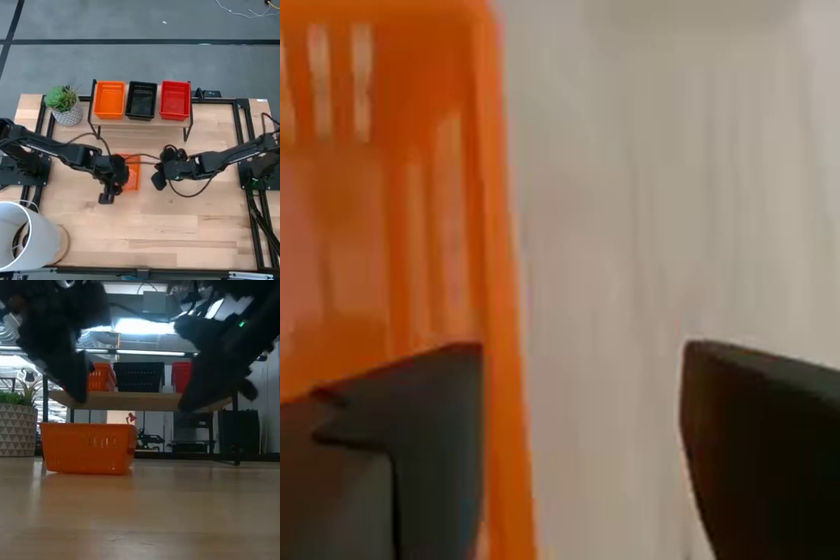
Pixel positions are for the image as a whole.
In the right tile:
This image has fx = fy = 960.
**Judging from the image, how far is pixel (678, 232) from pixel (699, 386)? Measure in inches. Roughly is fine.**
Around 4 inches.

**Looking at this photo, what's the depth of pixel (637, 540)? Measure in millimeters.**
It's 193 millimeters away.

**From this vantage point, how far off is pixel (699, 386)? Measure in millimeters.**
Its depth is about 103 millimeters.

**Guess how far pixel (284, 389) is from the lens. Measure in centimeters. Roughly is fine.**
Pixel (284, 389) sits about 18 centimeters away.

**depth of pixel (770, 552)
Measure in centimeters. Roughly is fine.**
The depth is 8 centimeters.

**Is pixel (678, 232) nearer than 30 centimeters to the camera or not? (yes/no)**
yes

